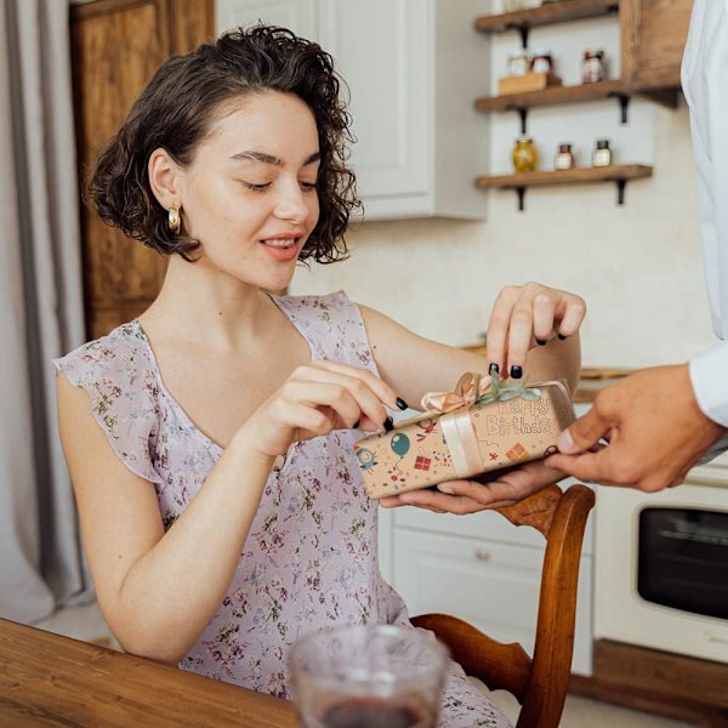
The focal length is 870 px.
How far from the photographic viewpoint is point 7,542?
118 inches

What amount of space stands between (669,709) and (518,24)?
6.45 feet

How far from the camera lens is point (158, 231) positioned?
1.29 m

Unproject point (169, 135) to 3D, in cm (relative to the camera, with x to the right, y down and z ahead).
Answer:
(-28, -33, 124)

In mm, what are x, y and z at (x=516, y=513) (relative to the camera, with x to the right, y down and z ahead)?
(197, 194, 1124)

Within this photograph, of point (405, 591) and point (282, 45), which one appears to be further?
point (405, 591)

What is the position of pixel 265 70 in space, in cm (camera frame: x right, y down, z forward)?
(-14, -41, 123)

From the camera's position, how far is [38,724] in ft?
2.33

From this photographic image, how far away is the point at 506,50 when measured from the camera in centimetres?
273

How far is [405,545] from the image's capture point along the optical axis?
255cm

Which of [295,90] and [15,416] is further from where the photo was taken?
[15,416]

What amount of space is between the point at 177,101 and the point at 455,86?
1557mm

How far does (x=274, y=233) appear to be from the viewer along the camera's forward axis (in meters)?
1.21

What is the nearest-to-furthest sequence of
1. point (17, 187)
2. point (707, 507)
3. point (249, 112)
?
point (249, 112)
point (707, 507)
point (17, 187)

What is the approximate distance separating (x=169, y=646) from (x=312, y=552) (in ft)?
0.95

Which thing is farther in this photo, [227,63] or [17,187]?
[17,187]

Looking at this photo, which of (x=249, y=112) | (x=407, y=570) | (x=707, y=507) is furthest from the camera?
(x=407, y=570)

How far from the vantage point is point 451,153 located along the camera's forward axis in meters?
2.62

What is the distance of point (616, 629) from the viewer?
2221 millimetres

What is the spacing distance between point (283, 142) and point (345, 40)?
1.61m

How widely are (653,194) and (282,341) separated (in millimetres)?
1596

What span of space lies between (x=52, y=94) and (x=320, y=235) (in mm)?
2157

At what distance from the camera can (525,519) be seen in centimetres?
112
